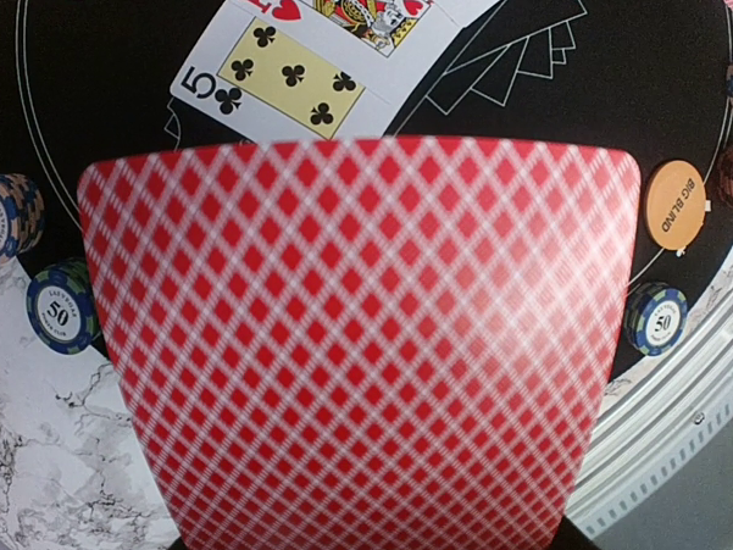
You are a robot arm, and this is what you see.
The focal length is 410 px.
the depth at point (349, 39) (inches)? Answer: 5.9 inches
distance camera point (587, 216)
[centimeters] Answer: 4.2 centimeters
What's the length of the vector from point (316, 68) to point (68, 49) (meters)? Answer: 0.120 meters
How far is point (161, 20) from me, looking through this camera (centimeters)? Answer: 13.9 centimeters
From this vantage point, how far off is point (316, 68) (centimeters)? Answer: 15.2 centimeters
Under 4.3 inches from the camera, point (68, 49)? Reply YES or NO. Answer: NO
